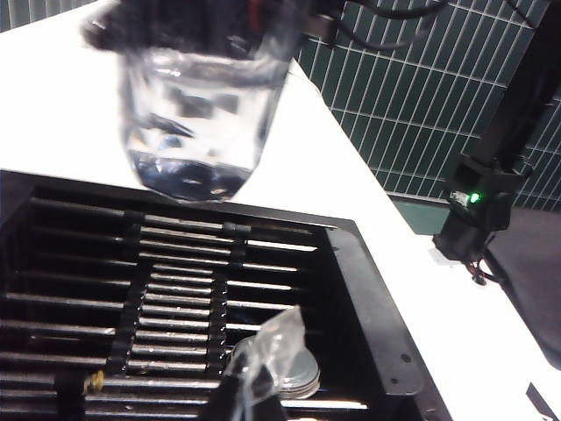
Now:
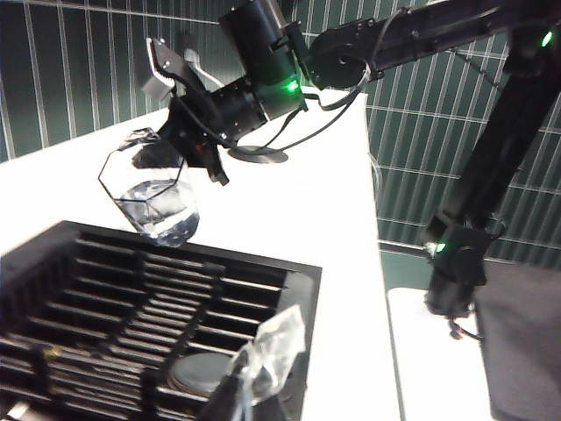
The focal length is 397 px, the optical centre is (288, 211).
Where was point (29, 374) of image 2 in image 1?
[50, 415]
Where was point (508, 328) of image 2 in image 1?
[518, 269]
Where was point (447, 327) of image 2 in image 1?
[467, 272]
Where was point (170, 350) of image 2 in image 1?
[206, 337]
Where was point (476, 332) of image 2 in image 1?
[492, 275]
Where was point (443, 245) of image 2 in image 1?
[478, 193]
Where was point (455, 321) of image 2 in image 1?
[471, 266]
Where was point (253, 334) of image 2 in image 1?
[293, 304]
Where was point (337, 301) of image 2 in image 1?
[387, 259]
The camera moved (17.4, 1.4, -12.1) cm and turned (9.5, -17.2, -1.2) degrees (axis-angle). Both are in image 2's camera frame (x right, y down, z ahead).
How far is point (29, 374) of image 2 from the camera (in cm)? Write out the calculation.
In image 1: (50, 415)
Lens distortion: small
With the camera's turn undone = (50, 415) rotated by (-9.5, 17.2, 1.2) degrees = (172, 469)
Shift in x = 172 - 29 = 143 px
Pixels from centre = 172 - 288 = -116 px
Depth = (focal length * move right - pixels from centre * move ahead) / shift = (397 * 17.4 - (-116) * (-12.1)) / 143 = (6907.8 - 1403.6) / 143 = 5504.2 / 143 = 38.5 cm
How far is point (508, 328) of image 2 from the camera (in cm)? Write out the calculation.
In image 1: (518, 269)
Lens distortion: small
With the camera's turn undone = (518, 269) rotated by (-9.5, 17.2, 1.2) degrees = (734, 374)
Shift in x = 734 - 508 = 226 px
Pixels from centre = 734 - 288 = 446 px
Depth = (focal length * move right - pixels from centre * move ahead) / shift = (397 * 17.4 - 446 * (-12.1)) / 226 = (6907.8 - (-5396.6)) / 226 = 12304.4 / 226 = 54.4 cm
